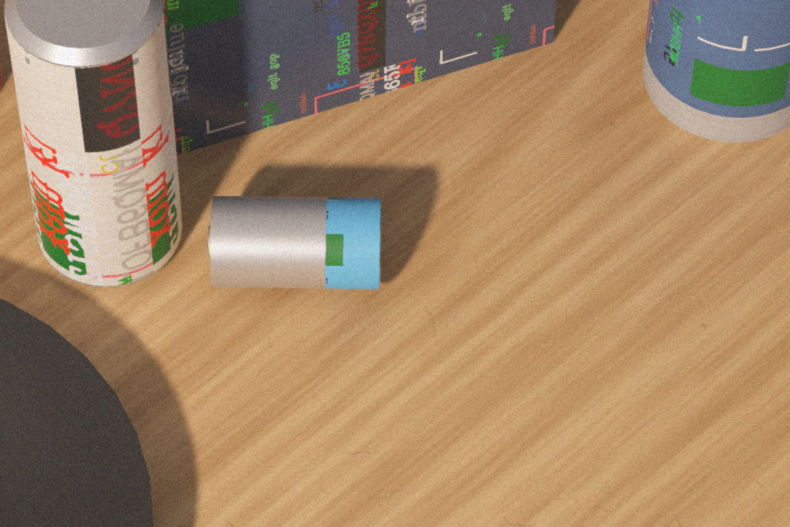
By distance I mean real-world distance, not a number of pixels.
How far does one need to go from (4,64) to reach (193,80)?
0.10 meters

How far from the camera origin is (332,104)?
113.5 cm

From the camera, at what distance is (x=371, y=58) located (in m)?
1.12

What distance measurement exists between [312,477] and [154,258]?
10.3 centimetres

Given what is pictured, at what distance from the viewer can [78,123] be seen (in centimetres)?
100.6

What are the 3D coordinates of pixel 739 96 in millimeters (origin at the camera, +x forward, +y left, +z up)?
(1108, -128, 62)

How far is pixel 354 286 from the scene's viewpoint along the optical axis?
1075 mm

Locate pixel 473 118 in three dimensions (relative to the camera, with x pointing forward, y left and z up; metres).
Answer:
(1.136, -0.030, 0.055)

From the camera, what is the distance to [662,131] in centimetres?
113.3

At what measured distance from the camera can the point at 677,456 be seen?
1048 millimetres

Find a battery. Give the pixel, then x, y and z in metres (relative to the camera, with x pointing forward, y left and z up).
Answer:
(295, 242), at (1.064, 0.036, 0.007)

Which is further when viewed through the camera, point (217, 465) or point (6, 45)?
point (6, 45)

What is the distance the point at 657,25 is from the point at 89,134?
228 mm

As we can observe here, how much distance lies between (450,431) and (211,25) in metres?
0.17

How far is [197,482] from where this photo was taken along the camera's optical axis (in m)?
1.04

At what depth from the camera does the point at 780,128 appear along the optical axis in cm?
113.1

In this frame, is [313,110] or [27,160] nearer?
[27,160]
